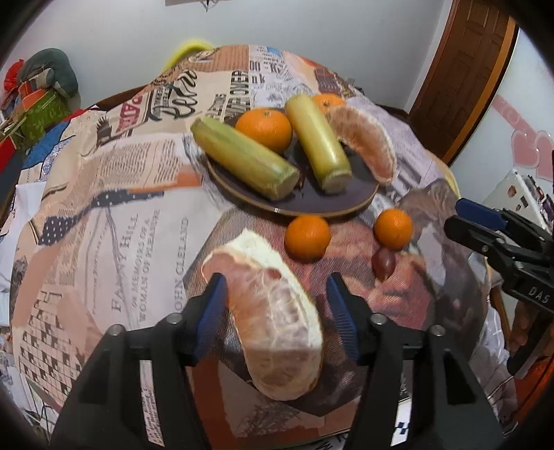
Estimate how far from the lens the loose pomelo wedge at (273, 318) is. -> 11.7 centimeters
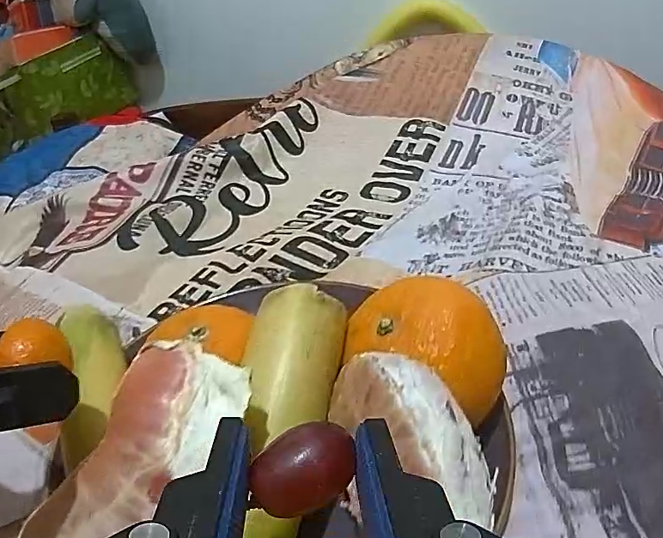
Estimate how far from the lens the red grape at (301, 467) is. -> 10.6 centimeters
